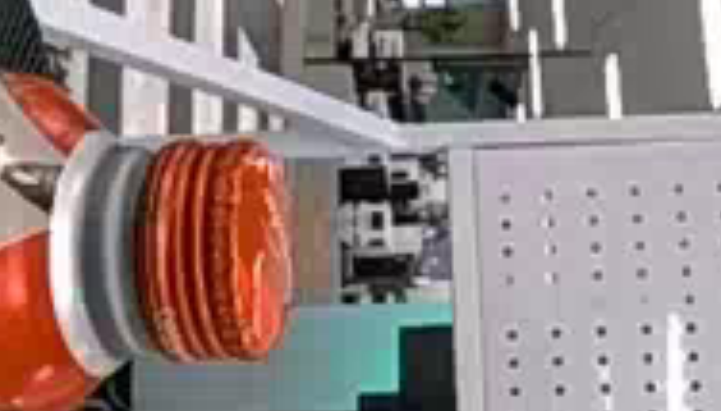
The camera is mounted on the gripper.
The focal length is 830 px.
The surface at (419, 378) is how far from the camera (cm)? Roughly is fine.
The camera is 142 cm from the surface at (419, 378).

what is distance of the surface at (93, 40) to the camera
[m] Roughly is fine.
Around 0.34 m.

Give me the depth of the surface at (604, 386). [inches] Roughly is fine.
Approximately 18 in.

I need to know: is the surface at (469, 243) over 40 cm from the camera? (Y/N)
Y

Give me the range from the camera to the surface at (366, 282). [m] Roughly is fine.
Its depth is about 7.94 m.

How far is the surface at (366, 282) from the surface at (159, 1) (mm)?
4567 mm

